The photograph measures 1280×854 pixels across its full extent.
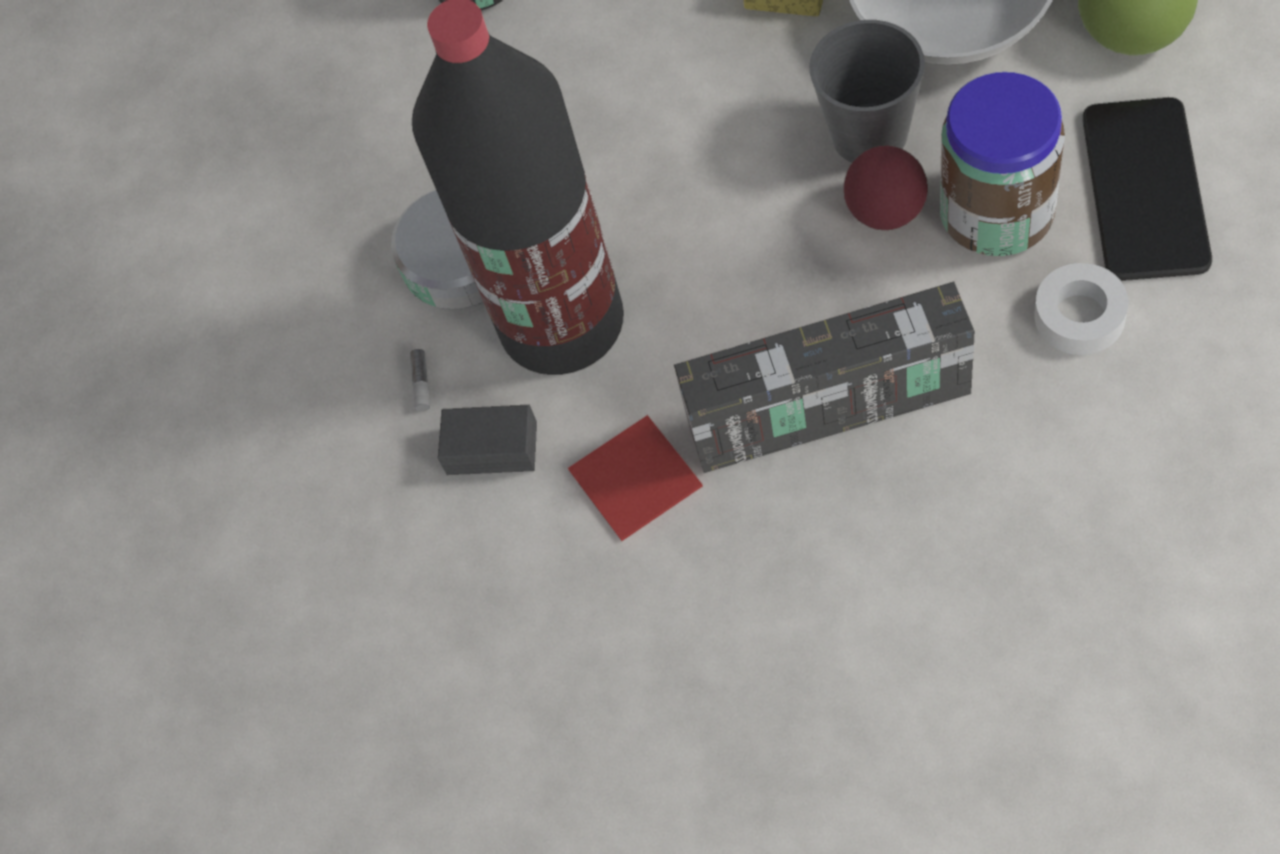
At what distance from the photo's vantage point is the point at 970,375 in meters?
1.11

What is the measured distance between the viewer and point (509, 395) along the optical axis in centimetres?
118.1

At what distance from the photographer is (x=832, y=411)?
110.4cm

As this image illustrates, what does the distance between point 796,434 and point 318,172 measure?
423 mm

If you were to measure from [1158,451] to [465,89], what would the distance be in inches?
19.11

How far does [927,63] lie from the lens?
1257mm

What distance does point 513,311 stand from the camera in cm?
111.3

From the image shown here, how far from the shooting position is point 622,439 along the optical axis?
1149 mm

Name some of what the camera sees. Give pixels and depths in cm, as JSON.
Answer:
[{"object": "phone", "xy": [1146, 189], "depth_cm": 117.4}, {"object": "block", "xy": [487, 439], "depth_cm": 113.6}]

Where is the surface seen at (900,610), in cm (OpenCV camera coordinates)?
(15.9, 11.2, 107.3)

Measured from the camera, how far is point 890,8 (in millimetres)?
1275

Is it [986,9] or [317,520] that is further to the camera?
[986,9]

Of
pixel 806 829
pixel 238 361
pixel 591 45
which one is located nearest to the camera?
pixel 806 829

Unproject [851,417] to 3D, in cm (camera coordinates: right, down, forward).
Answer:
(13.5, -0.6, 111.8)

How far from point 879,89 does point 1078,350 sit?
0.24 m

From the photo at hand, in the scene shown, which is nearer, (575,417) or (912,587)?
(912,587)

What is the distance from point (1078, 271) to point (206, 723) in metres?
0.63

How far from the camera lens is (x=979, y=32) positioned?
4.127 feet
